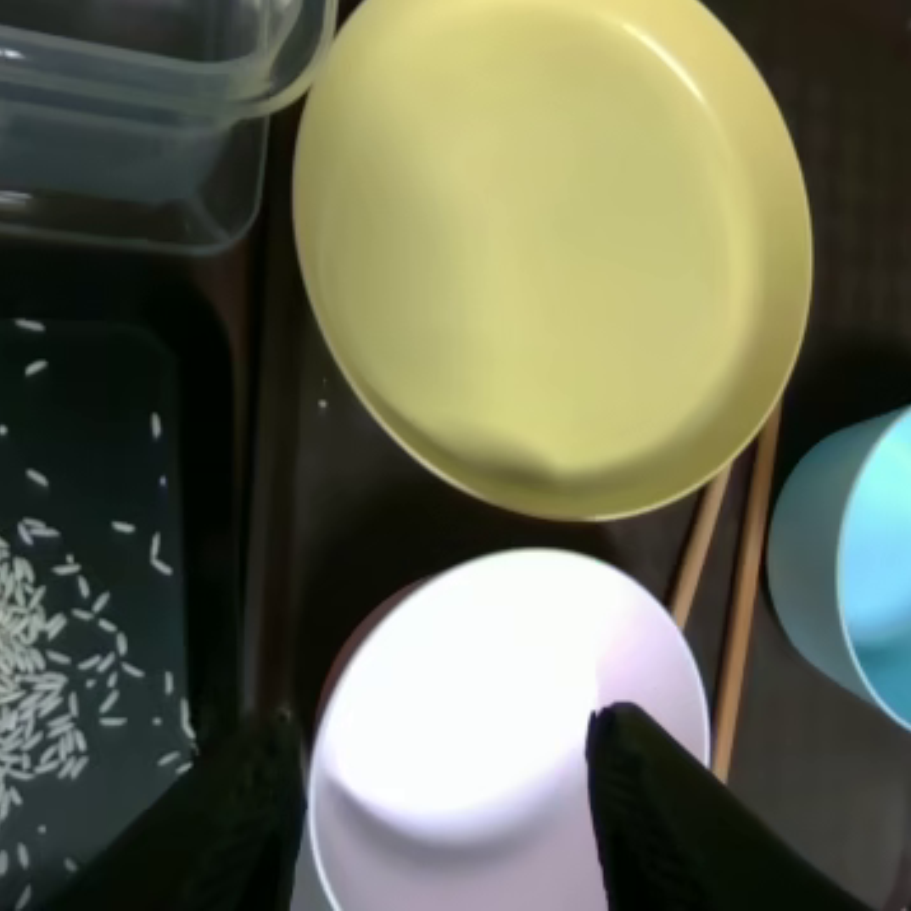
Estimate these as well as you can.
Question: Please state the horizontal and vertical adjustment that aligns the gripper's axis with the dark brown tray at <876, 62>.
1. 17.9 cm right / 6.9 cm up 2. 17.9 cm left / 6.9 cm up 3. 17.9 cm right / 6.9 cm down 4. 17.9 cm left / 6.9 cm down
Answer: 1

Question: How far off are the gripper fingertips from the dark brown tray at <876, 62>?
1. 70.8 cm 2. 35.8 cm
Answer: 2

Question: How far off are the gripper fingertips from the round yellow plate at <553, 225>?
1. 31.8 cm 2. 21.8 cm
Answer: 2

